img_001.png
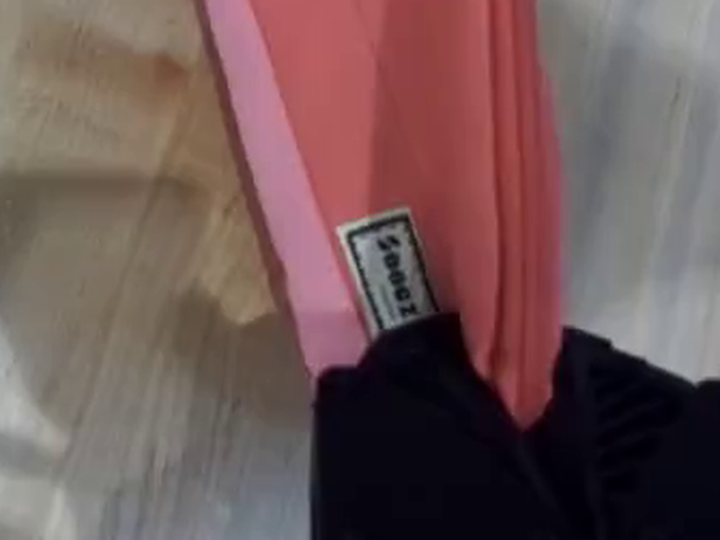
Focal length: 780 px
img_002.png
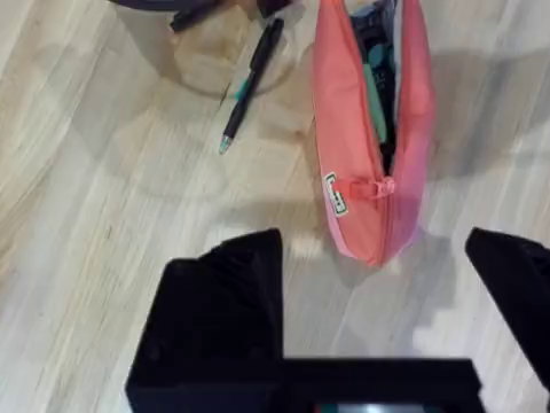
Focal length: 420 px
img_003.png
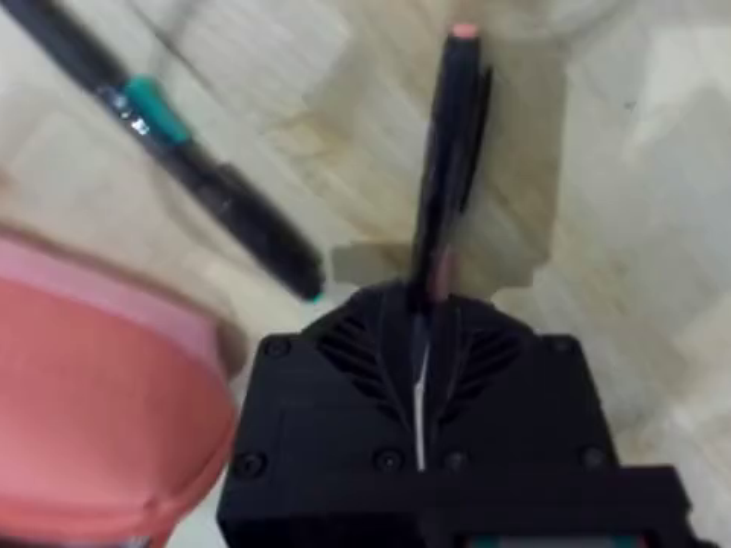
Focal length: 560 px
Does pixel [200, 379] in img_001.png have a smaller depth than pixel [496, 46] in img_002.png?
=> yep
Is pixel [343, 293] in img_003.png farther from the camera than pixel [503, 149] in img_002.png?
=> nope
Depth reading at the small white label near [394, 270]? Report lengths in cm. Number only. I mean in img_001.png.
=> 18.7
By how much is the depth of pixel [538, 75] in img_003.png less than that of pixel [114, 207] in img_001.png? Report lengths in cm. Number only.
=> 5.4
